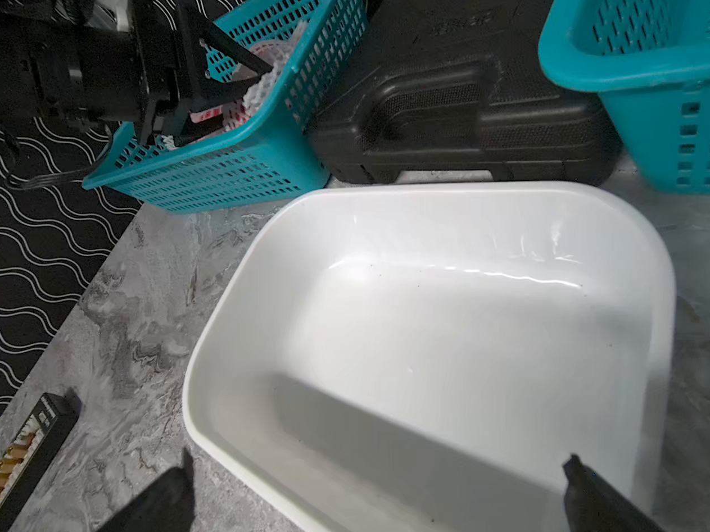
<question>Tell me how far it is between the point at (98, 492) and the point at (641, 4). Measure in meters.</question>
<answer>0.518</answer>
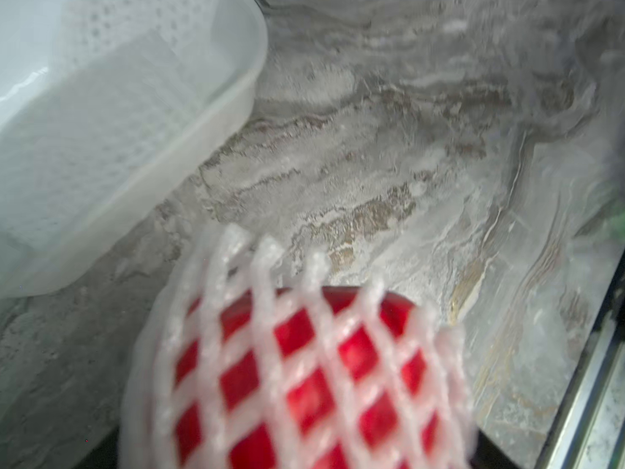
<question>Tell me how far it is between the point at (599, 371) and the point at (175, 63). Measure in meters.</question>
<answer>0.420</answer>
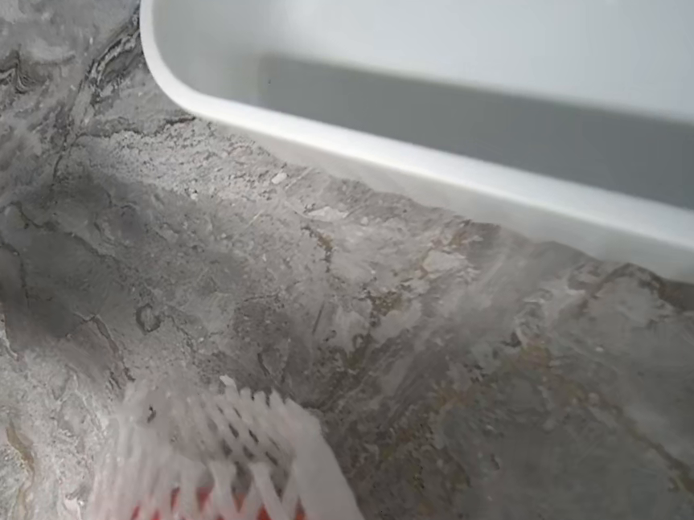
<question>Tell me how far it is between the point at (478, 479) and the point at (188, 264). Measure in meters.</question>
<answer>0.128</answer>
